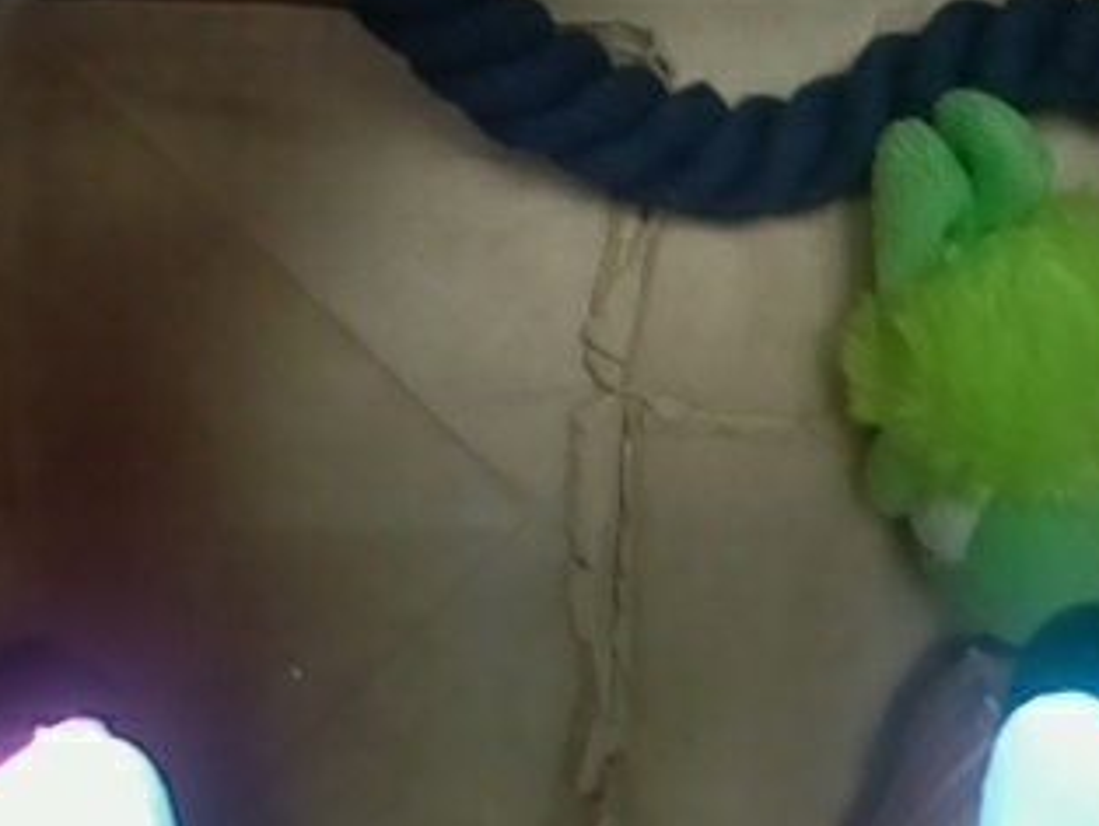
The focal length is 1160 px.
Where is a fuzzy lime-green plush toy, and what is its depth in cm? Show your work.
Location: (1023, 337)
Opposite edges: (994, 633), (1040, 142)
Size in pixels = sqrt((1040 - 994)**2 + (633 - 142)**2) = 493 px
True size ~ 6.7 cm
Distance = focal length * true size / size in pixels = 1160 * 6.7 / 493 = 15.8 cm
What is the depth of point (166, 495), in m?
0.173
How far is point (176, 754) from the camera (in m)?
0.172
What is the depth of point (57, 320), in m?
0.173
